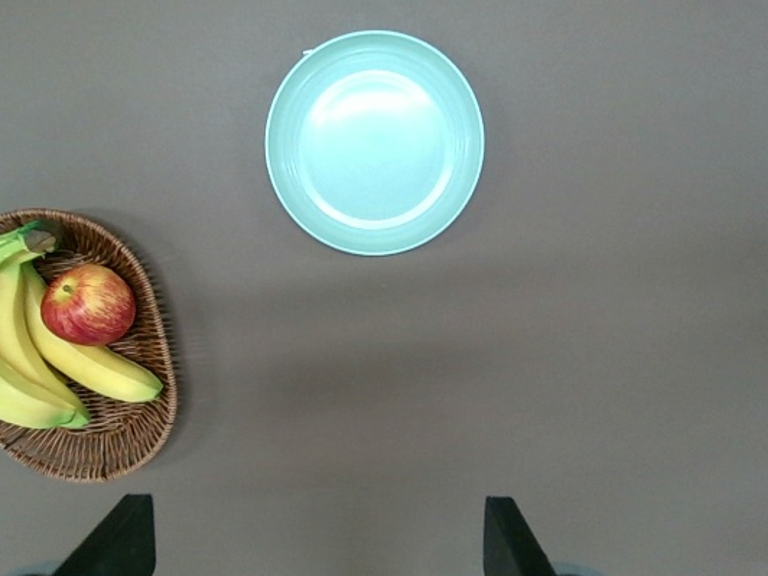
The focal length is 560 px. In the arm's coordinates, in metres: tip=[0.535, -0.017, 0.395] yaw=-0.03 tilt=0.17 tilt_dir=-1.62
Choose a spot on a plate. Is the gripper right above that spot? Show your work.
Plate: pixel (373, 142)
Spot straight below the gripper: (347, 255)
Error right in the image: about 0.027 m
Error up in the image: about 0.107 m
Image right, in the arm's axes = (cos(yaw), sin(yaw)) = (cos(-0.03), sin(-0.03)) = (1.000, -0.030)
Image up, in the arm's axes = (-sin(yaw), cos(yaw)) = (0.030, 1.000)
Move = error right * image right + error up * image up = 0.027 * (1.000, -0.030) + 0.107 * (0.030, 1.000) = (0.030, 0.106) m
Target = tip + move = (0.535, -0.017) + (0.030, 0.106) = (0.565, 0.089) m
Distance to move = sqrt(0.030^2 + 0.106^2) = 0.110 m
Lined up (within 0.02 m)? 0.110 >= 0.02, so no
